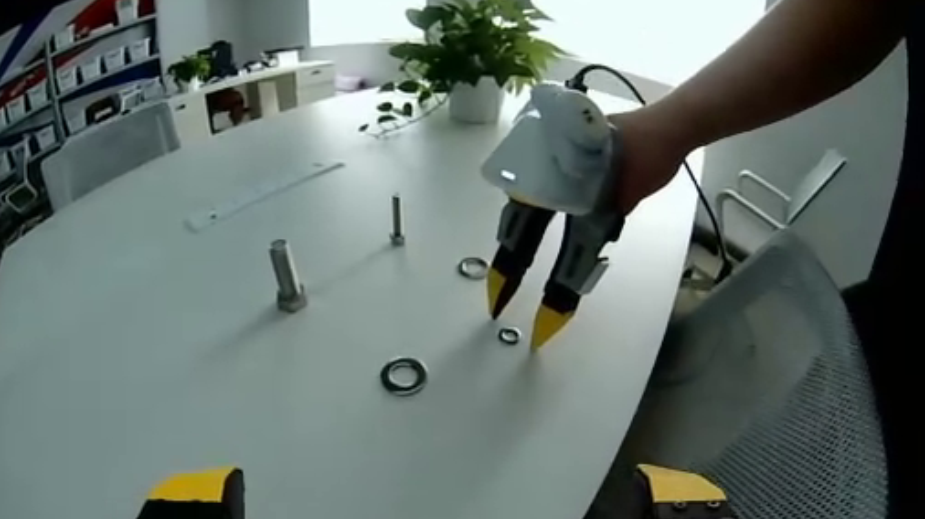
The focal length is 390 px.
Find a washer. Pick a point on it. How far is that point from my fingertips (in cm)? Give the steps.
Where the fingertips would meet: pixel (436, 488), depth ≈ 11.6 cm
Washer: pixel (410, 362), depth ≈ 30.4 cm
Forward = object depth − fingertip depth = 30.4 − 11.6 = 18.8 cm
Right of the fingertips ≈ -1.6 cm
Down from the fingertips ≈ -1.4 cm
Distance = √(forward² + right² + down²) = √(18.8² + (-1.6)² + (-1.4)²) = 18.9 cm
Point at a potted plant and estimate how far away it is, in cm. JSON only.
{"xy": [479, 52], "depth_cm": 73.7}
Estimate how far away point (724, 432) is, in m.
0.194
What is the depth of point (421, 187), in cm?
56.9
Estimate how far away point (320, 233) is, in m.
0.464
